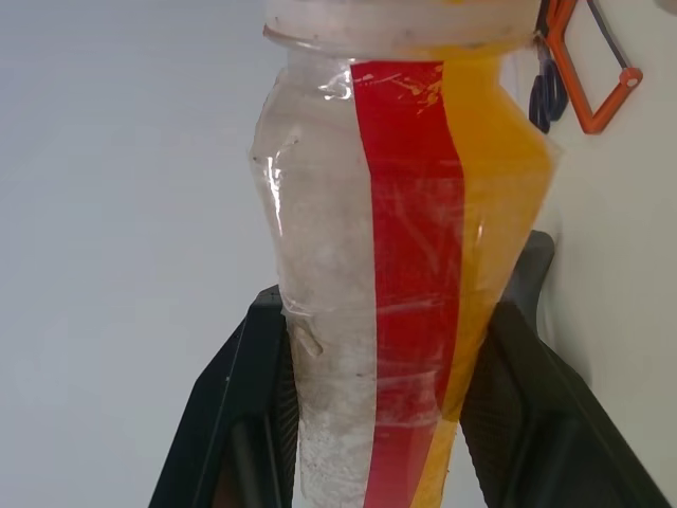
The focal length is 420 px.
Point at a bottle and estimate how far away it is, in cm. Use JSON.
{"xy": [367, 267], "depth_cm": 6.2}
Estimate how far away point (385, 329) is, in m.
0.07
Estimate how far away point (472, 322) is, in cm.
6.7
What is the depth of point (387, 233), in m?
0.06
